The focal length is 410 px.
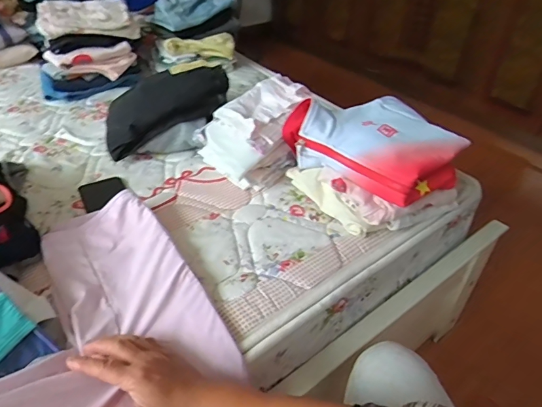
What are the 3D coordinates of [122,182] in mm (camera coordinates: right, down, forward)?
(-286, -40, 787)

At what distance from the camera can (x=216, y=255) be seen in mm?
654

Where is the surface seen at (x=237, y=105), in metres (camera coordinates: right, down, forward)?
(-0.067, -0.194, 0.808)

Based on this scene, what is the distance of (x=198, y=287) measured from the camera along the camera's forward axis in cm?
58.3

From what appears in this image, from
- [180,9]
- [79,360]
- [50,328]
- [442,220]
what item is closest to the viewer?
[79,360]

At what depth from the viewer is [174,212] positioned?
719 mm

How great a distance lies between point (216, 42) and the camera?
1.247 meters

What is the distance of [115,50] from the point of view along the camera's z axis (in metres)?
1.084

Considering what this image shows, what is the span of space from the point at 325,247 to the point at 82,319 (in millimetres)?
379

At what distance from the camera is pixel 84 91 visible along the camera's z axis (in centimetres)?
107.4

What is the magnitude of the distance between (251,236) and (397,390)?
32.0cm

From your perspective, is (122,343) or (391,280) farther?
(391,280)

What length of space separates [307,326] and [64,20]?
93.3 cm

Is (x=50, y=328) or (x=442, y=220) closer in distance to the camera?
(x=50, y=328)

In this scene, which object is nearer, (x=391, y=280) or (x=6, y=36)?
(x=391, y=280)

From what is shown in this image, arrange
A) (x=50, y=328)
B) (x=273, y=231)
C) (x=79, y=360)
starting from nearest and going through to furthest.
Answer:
1. (x=79, y=360)
2. (x=50, y=328)
3. (x=273, y=231)

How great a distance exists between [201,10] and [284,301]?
0.984m

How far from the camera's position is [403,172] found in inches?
26.92

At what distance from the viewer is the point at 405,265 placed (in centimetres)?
78.0

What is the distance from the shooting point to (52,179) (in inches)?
30.71

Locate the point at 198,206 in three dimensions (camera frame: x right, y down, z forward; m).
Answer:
(-0.132, 0.006, 0.744)

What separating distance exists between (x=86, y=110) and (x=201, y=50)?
0.401m

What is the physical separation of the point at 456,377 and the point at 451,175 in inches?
27.84
